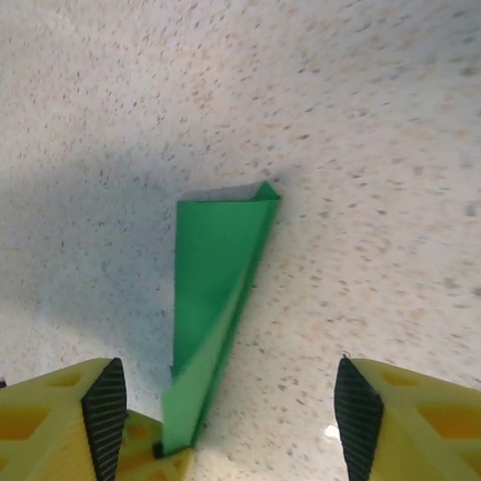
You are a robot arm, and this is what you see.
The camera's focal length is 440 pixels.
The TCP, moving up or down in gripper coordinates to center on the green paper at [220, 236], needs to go 0.05 metres down.
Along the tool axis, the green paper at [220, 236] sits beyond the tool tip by 0.15 metres.
